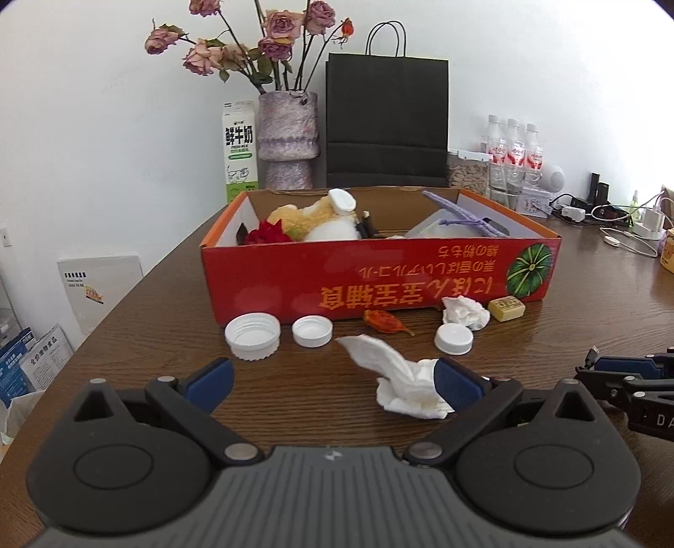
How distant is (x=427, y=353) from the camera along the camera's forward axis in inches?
8.70

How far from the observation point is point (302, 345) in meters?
0.229

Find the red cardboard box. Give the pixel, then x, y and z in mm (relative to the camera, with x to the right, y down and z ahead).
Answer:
(295, 274), at (-29, -5, 230)

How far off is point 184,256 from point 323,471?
0.404 meters

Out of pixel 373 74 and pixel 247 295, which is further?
pixel 373 74

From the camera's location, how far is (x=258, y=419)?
0.169 meters

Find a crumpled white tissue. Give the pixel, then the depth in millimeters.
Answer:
[405,384], 164 millimeters

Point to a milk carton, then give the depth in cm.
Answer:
(239,152), 61.1 cm

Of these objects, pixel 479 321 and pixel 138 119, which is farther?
pixel 138 119

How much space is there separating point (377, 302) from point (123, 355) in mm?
216

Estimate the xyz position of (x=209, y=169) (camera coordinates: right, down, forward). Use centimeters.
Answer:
(-31.5, -28.3, 71.5)

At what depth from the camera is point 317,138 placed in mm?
618

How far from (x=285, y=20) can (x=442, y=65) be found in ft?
1.063

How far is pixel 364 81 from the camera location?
0.545 metres

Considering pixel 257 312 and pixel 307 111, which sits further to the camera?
pixel 307 111

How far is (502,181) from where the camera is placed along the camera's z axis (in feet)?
1.963

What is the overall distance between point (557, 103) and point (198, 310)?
97.4cm

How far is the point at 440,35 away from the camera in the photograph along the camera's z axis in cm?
55.6

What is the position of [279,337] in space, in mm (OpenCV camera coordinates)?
(-43, 43, 239)

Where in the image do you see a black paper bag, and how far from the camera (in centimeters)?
[386, 122], 57.7 centimeters

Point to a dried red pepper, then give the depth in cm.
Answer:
[386,323], 23.9 cm

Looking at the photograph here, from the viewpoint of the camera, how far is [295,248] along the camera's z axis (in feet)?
0.723

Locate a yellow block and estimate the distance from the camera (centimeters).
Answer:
[506, 309], 24.9 centimeters
